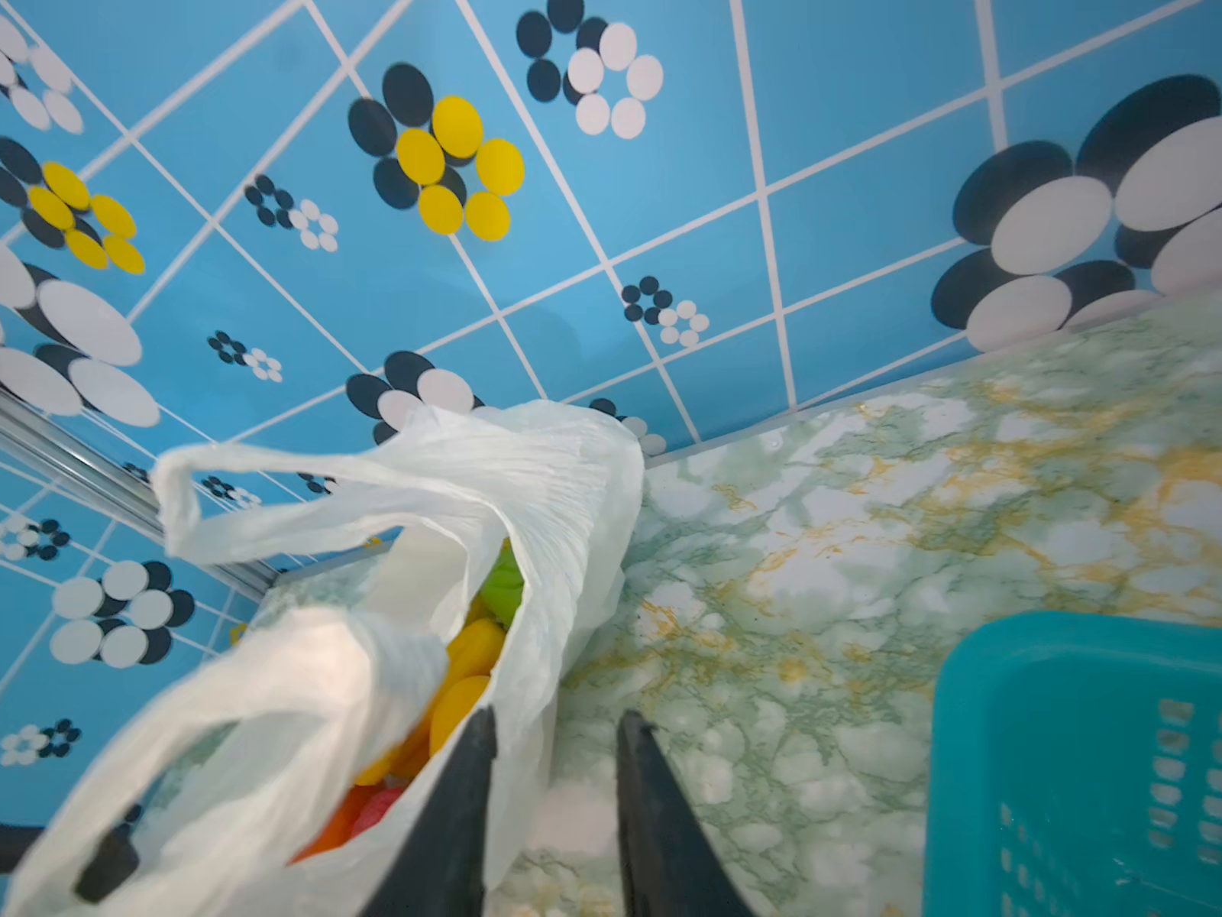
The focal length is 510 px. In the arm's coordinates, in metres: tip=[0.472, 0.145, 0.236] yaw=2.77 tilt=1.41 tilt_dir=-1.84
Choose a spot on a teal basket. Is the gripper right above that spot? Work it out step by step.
Teal basket: pixel (1086, 816)
Spot straight below the gripper: below the picture
Offset right in the picture ≈ 0.101 m
Offset up in the picture ≈ 0.018 m
Picture right, in the arm's axes = (cos(yaw), sin(yaw)) = (cos(2.77), sin(2.77)) = (-0.932, 0.363)
Picture up, in the arm's axes = (-sin(yaw), cos(yaw)) = (-0.363, -0.932)
Move = offset right × picture right + offset up × picture up = 0.101 × (-0.932, 0.363) + 0.018 × (-0.363, -0.932) = (-0.101, 0.020) m
Goal = tip + move = (0.472, 0.145) + (-0.101, 0.020) = (0.371, 0.165) m
Length of the move = √((-0.101)² + 0.020²) = 0.103 m
Lined up (within 0.02 m)? 0.103 ≥ 0.02, so no
